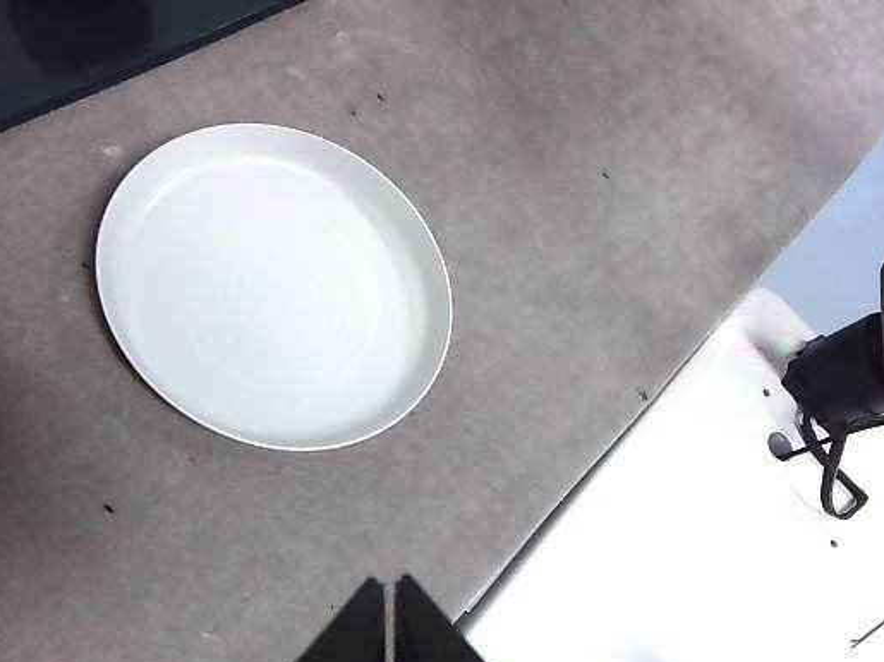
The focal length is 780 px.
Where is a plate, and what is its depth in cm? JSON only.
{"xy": [277, 287], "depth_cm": 41.6}
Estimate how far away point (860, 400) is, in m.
0.492
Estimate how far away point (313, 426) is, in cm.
39.7
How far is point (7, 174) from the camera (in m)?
0.386
